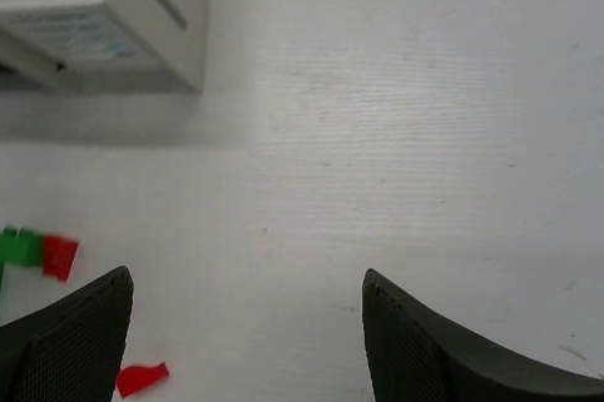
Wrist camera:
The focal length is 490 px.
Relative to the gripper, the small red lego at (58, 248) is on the left.
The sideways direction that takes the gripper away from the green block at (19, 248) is right.
